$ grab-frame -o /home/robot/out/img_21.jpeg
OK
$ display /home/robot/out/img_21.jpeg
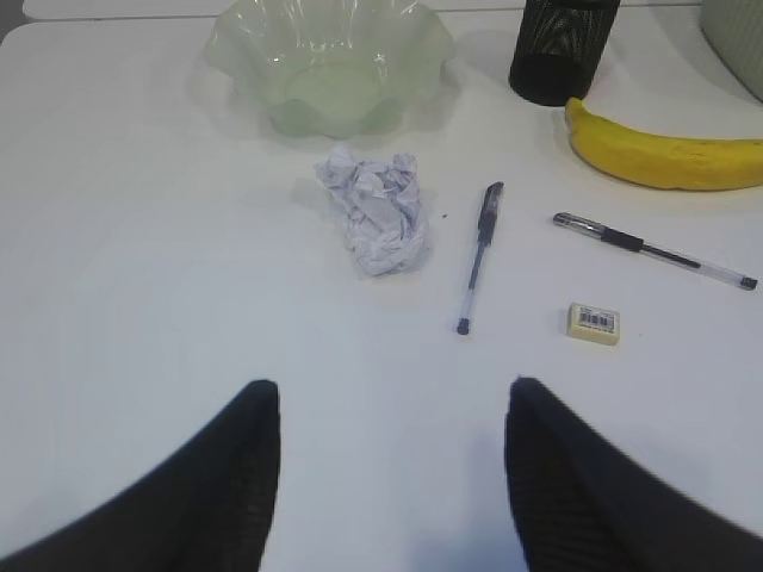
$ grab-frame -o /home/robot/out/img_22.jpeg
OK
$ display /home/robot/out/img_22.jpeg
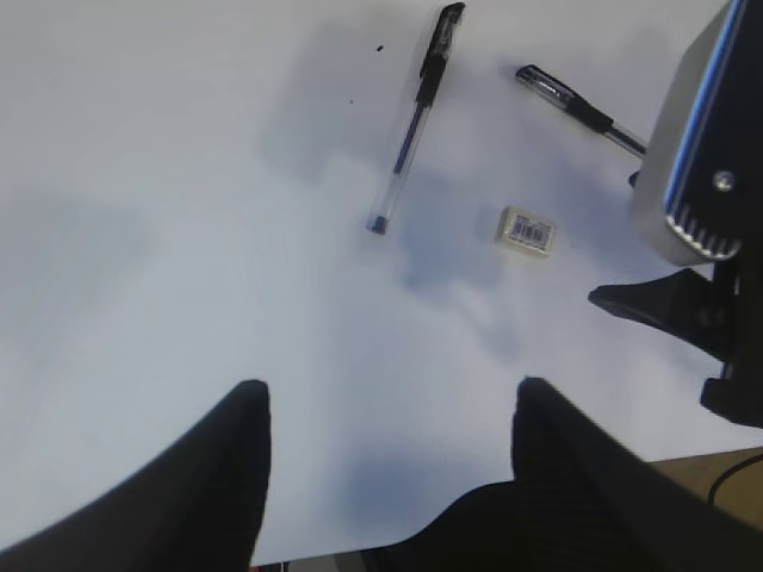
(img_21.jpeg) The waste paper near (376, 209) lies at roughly 42.0 centimetres from the camera.
